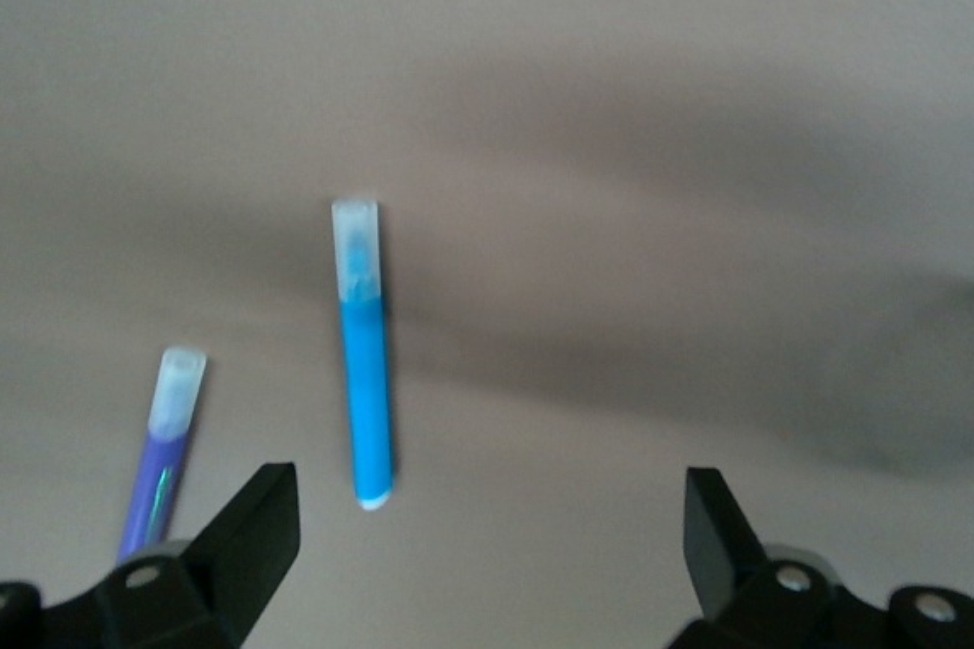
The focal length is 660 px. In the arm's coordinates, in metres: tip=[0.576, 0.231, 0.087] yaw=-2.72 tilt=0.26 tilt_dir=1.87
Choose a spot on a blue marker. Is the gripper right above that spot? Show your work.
Blue marker: pixel (356, 220)
Where the gripper would land: (518, 315)
Offset right in the picture ~ -0.056 m
Offset up in the picture ~ 0.041 m
Picture right, in the arm's axes = (cos(yaw), sin(yaw)) = (cos(-2.72), sin(-2.72)) = (-0.912, -0.409)
Picture up, in the arm's axes = (-sin(yaw), cos(yaw)) = (0.409, -0.912)
Move = offset right * picture right + offset up * picture up = -0.056 * (-0.912, -0.409) + 0.041 * (0.409, -0.912) = (0.068, -0.014) m
Target = tip + move = (0.576, 0.231) + (0.068, -0.014) = (0.644, 0.217) m
Length of the move = sqrt(0.068**2 + (-0.014)**2) = 0.069 m
Lined up (within 0.02 m)? 0.069 >= 0.02, so no
